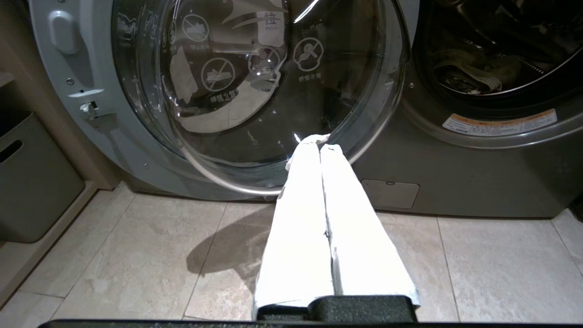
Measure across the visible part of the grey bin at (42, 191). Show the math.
Real size ≈ 31.8 cm
Edges: (42, 126), (42, 236)
Apparent size = 236 − 126 = 110 px
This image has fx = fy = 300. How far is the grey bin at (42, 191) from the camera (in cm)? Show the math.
Depth = focal length × real size ÷ apparent size = 300 × 31.8 ÷ 110 = 86.7 cm
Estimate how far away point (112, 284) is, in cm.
79.7
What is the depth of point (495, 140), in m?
0.71
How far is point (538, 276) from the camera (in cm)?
77.4
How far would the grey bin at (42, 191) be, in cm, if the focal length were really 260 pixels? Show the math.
Depth = focal length × real size ÷ apparent size = 260 × 31.8 ÷ 110 = 75.2 cm
